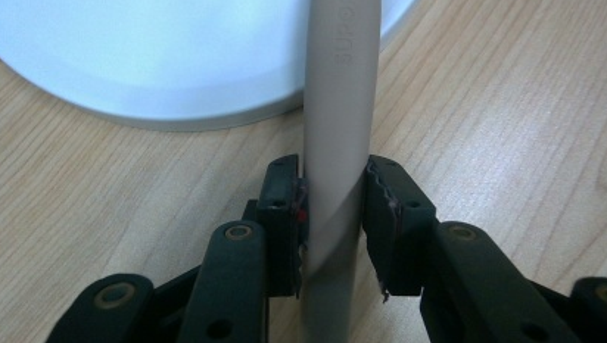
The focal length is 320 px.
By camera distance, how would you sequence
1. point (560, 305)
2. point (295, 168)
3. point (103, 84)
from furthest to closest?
1. point (103, 84)
2. point (295, 168)
3. point (560, 305)

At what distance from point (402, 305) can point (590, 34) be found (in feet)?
0.422

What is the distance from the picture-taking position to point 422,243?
7.4cm

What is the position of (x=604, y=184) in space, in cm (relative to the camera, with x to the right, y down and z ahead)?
(11.0, 0.5, 11.6)

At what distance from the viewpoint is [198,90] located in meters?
0.116

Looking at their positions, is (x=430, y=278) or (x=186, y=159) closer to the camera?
(x=430, y=278)

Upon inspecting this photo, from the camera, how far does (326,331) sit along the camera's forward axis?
0.091 meters

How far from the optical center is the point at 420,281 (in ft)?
0.253

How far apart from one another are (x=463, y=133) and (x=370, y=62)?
62 mm

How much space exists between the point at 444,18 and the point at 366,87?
0.252 ft

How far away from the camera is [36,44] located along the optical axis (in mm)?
121

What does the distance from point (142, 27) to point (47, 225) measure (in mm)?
85

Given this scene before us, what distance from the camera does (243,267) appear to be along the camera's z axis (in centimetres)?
6.1

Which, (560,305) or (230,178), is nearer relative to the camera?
(560,305)

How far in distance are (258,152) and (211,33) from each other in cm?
4.9

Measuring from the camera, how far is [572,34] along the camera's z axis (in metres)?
0.126

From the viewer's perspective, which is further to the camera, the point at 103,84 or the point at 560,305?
the point at 103,84

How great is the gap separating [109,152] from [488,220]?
0.478 feet

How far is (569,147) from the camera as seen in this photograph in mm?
119

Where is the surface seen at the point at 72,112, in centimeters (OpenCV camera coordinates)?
(-9.4, -2.4, 12.8)

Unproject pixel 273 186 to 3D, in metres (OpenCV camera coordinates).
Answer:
(-0.008, 0.004, 0.082)

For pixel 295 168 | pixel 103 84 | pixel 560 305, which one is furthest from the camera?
pixel 103 84

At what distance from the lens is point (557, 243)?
0.371 feet
